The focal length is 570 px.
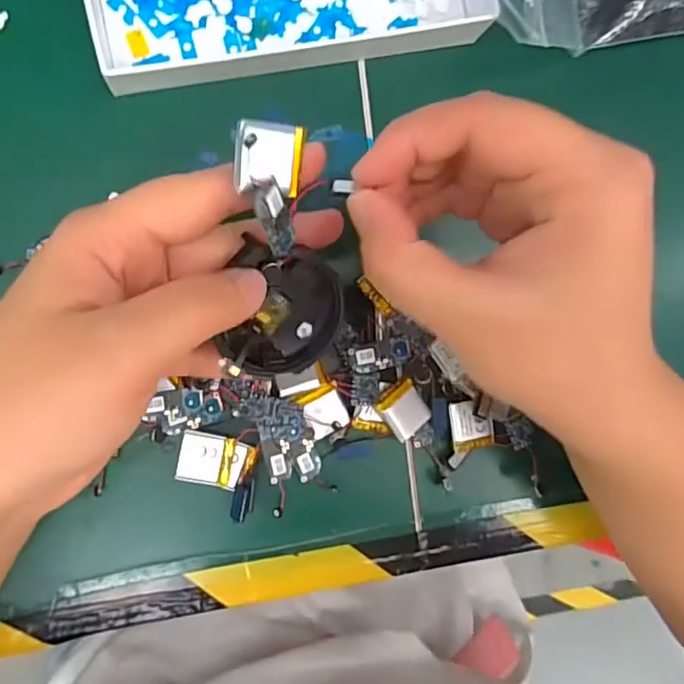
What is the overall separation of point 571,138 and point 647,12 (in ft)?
0.588

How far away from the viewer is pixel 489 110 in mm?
155

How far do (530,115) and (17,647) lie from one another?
280 millimetres

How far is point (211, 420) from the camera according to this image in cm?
25.0

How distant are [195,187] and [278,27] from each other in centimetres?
13.0

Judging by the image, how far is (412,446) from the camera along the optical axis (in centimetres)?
27.2

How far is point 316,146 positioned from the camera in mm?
183

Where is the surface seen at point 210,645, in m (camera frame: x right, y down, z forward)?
(-0.075, 0.171, 0.327)

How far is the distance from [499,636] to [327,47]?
0.376 meters

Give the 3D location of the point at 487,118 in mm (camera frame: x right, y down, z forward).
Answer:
(39, -61, 154)

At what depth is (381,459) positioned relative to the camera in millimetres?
270

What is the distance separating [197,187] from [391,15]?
0.158 metres

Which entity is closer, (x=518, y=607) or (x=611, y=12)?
(x=611, y=12)

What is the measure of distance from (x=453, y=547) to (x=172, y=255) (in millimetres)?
190

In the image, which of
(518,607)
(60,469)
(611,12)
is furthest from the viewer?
(518,607)

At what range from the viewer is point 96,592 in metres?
0.249

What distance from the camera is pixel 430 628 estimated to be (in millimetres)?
366

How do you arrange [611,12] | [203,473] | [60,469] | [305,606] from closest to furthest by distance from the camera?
1. [60,469]
2. [203,473]
3. [611,12]
4. [305,606]

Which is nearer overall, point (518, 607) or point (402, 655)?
point (402, 655)

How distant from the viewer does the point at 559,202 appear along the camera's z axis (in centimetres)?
15.1

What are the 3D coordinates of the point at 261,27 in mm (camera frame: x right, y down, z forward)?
(-38, -145, 249)

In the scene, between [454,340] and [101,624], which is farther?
[101,624]

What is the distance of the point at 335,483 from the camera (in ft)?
0.870
